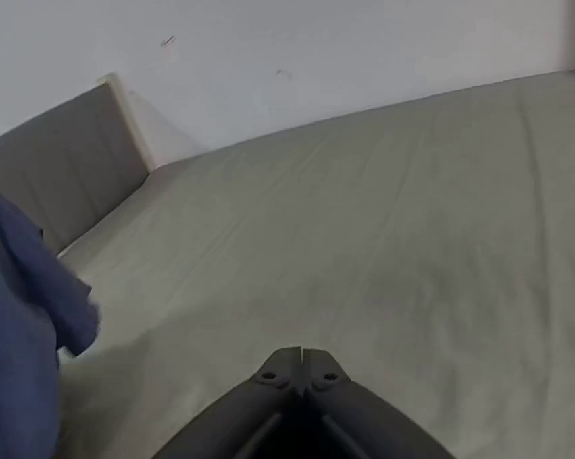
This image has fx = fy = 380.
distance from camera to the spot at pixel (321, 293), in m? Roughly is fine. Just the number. 0.46
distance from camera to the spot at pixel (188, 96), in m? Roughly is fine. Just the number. 1.19
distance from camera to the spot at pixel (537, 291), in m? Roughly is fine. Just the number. 0.33
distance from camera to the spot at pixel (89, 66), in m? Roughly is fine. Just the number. 1.20
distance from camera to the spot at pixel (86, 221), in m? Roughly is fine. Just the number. 1.03
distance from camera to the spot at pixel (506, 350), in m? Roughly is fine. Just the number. 0.30
